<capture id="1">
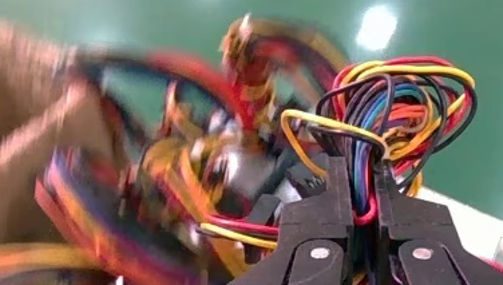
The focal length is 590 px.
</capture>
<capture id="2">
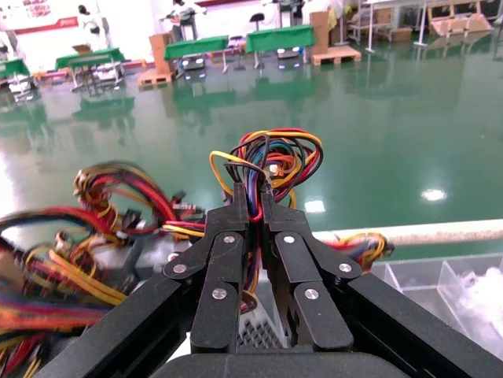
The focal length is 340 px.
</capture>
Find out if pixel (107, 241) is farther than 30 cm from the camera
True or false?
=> True.
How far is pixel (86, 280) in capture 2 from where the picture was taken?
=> From the lens, pixel (86, 280) in capture 2 is about 27.3 cm away.
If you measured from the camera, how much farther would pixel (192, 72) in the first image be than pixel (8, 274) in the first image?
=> Along the depth axis, pixel (192, 72) in the first image lies beyond pixel (8, 274) in the first image by 8.5 cm.
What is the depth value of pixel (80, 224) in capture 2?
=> Pixel (80, 224) in capture 2 lies at roughly 37.0 cm from the camera.
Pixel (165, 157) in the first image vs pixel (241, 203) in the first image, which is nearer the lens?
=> Between pixel (165, 157) in the first image and pixel (241, 203) in the first image, the one more in the foreground is pixel (165, 157) in the first image.
